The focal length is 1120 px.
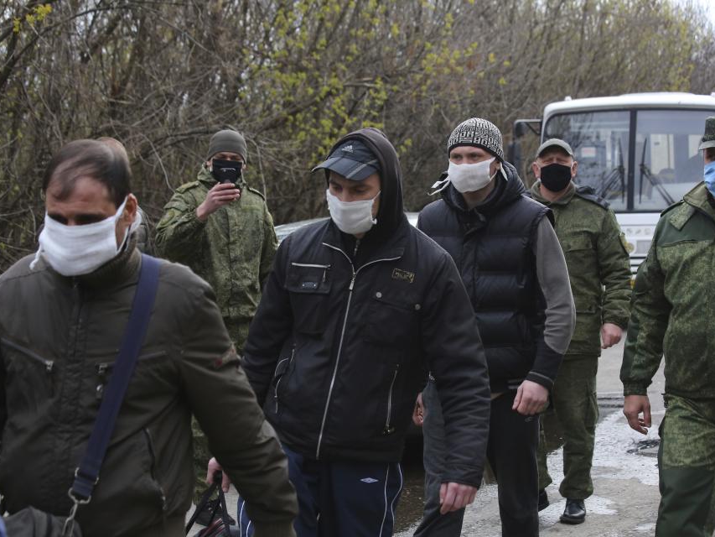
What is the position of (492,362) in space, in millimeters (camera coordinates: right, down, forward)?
(582, 407, 4806)

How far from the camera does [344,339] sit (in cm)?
375

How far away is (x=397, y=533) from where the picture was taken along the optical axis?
6057mm

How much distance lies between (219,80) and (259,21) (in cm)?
131

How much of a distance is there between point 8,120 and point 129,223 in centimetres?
801

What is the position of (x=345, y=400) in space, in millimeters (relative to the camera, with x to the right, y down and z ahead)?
(-39, 437, 3694)

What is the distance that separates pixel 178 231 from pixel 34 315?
353 centimetres

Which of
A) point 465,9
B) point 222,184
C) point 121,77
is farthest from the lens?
point 465,9

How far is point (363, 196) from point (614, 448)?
187 inches

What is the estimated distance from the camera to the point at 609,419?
29.4 feet

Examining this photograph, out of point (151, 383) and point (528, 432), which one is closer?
point (151, 383)

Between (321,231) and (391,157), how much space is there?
386 millimetres

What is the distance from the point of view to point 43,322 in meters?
2.63

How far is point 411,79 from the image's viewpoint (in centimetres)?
1550

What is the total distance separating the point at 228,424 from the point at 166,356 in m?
0.27

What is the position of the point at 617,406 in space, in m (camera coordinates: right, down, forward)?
(2.23, 1.19, 9.57)

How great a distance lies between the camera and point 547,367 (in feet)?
15.5

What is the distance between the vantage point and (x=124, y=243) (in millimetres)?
2659

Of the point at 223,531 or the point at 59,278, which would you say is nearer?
the point at 59,278

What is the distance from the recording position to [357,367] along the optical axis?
12.2 feet

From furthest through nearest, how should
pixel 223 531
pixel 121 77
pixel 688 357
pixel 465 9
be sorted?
1. pixel 465 9
2. pixel 121 77
3. pixel 688 357
4. pixel 223 531

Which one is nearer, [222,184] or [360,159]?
[360,159]

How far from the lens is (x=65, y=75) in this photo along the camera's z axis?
10201 mm
